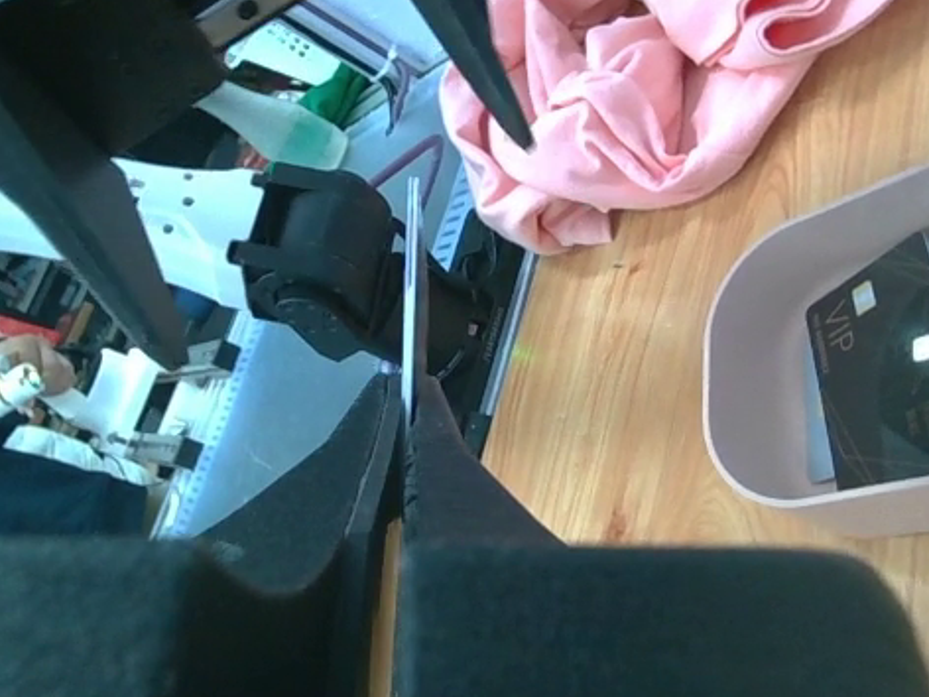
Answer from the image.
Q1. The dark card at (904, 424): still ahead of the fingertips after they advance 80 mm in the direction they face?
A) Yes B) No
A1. B

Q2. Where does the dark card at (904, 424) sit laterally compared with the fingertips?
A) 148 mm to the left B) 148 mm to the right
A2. B

